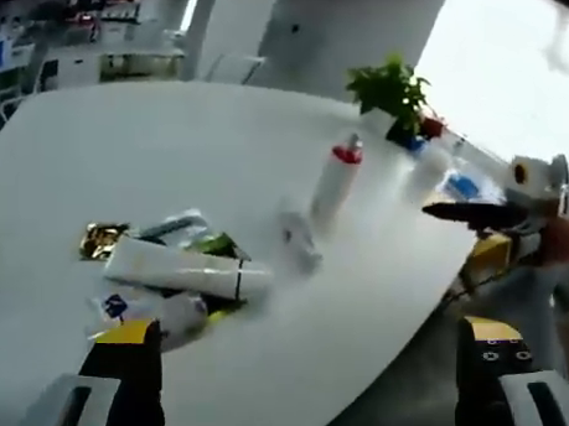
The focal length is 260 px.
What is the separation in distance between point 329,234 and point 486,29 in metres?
2.604

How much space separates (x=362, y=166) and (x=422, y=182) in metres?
0.255

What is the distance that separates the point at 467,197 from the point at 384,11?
2443 mm

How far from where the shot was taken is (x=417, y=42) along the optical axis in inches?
75.58

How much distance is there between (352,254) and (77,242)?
0.400 metres

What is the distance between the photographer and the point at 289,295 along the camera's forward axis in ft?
0.998

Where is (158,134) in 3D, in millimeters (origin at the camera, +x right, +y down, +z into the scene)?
(-295, -181, 539)

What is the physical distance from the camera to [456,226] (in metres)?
0.618

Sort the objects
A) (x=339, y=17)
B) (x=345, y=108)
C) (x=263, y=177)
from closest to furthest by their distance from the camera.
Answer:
(x=263, y=177) → (x=345, y=108) → (x=339, y=17)

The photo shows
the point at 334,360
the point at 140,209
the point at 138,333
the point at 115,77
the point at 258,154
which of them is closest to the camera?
the point at 138,333

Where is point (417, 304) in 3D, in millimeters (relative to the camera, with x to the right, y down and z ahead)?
(198, 138, 342)

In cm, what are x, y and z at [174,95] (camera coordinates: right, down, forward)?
(-39.5, -41.0, 80.3)

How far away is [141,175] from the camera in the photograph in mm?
404

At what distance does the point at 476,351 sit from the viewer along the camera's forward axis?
0.216 ft

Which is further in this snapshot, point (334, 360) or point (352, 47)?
point (352, 47)

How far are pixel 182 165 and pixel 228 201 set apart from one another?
133 millimetres

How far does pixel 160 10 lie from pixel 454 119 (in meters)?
5.291

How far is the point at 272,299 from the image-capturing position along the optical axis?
0.962ft

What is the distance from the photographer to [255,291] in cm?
26.5

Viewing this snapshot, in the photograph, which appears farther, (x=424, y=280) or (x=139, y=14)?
(x=139, y=14)

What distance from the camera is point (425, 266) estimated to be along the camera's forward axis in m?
0.423

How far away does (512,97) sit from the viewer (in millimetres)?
1409

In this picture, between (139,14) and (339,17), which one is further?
(139,14)
